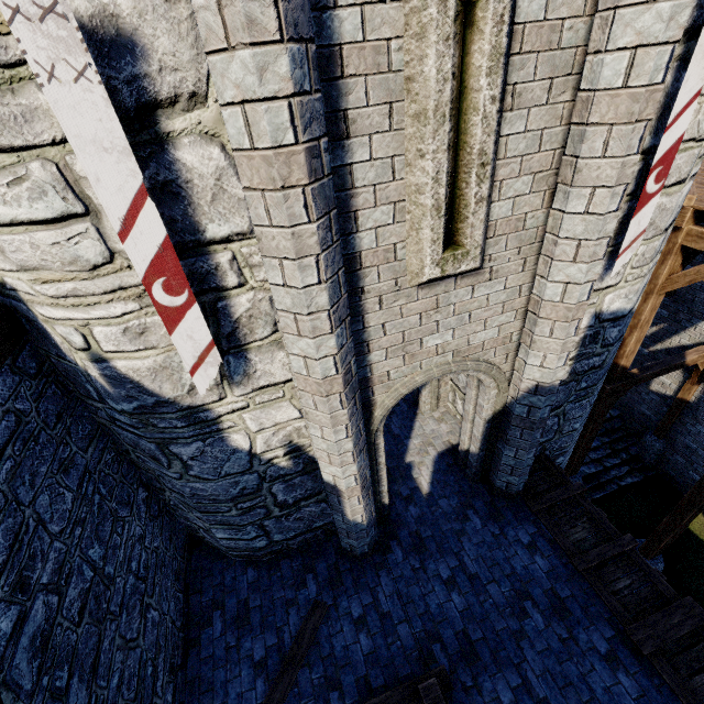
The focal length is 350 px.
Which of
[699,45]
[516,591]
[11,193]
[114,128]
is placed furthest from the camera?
[516,591]

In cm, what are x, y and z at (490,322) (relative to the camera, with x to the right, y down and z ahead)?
(175, -37, 446)

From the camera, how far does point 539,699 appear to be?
4426mm

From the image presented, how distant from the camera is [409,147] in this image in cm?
295

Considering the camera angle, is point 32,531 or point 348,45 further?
point 32,531

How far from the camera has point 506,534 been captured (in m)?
6.00

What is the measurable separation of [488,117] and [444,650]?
21.0ft

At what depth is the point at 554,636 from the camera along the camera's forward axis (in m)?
4.89

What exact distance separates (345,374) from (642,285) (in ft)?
15.9

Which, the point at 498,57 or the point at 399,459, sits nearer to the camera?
the point at 498,57

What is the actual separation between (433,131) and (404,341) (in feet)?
7.00

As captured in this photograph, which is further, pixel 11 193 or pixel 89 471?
pixel 89 471

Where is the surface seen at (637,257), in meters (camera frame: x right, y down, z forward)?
(3.82, -1.26, 4.71)

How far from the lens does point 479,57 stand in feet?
8.71

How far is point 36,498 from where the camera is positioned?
336 cm

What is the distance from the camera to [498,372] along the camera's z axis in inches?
193

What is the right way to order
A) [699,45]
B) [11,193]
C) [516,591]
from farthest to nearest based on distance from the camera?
[516,591] > [699,45] > [11,193]

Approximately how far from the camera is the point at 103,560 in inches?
159

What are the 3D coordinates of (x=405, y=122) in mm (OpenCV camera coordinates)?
(432, -1858, 2852)

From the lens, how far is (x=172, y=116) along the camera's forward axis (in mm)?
2422

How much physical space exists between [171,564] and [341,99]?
21.8ft

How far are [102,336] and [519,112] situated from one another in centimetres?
422

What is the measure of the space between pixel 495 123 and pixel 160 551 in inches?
271
